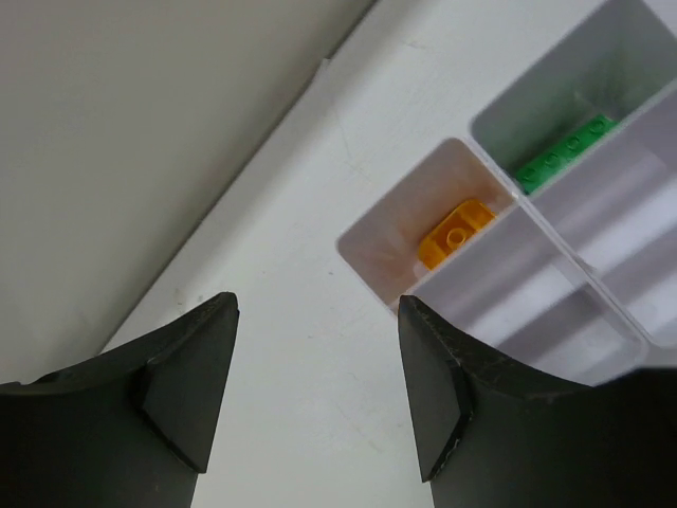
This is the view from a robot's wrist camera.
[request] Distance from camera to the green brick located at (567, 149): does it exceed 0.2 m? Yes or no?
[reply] yes
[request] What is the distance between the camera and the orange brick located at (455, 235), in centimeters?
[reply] 29.0
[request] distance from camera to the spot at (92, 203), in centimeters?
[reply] 40.9
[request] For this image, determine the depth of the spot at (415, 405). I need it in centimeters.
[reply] 11.7
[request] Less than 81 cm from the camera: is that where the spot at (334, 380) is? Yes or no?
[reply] yes
